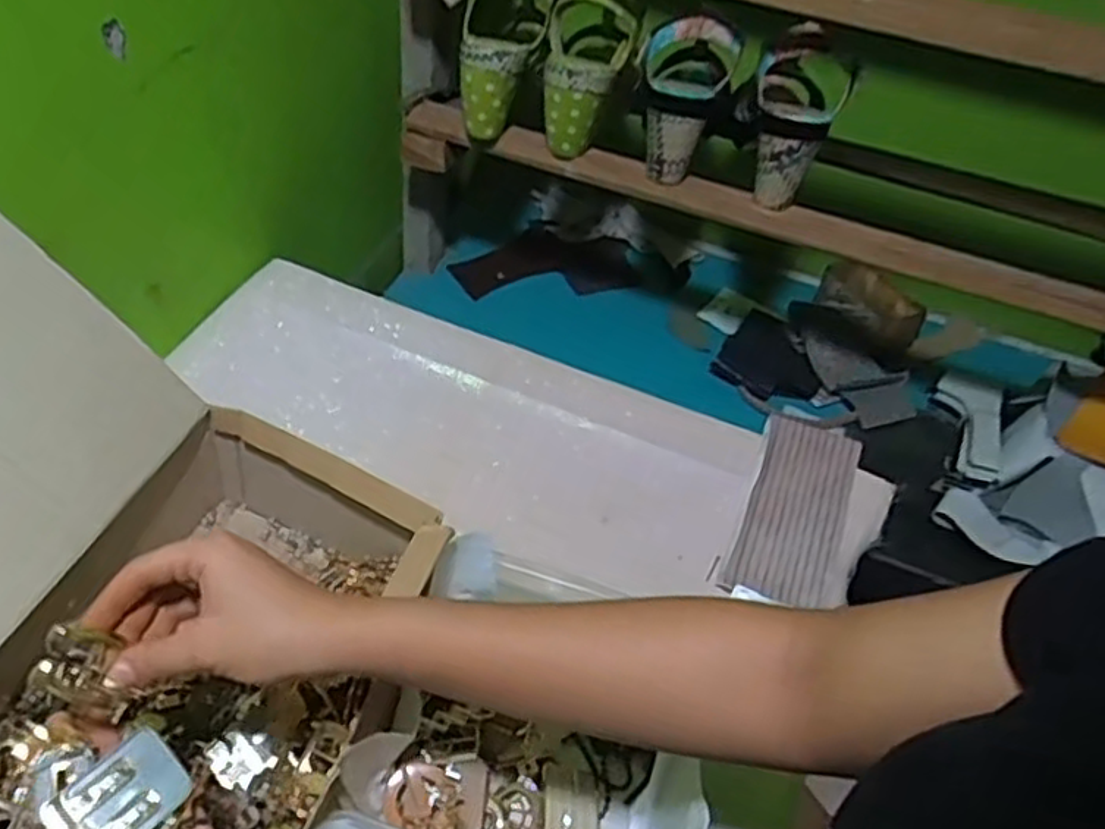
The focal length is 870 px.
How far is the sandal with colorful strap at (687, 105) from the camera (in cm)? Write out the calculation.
Endpoints: (708, 15), (651, 180)
Physical size ≈ 15.5 cm
Size in the image = √((708 - 651)² + (180 - 15)²) = 175 px
Distance from the camera = focal length × physical size / size in the image = 870 × 15.5 / 175 = 77.1 cm
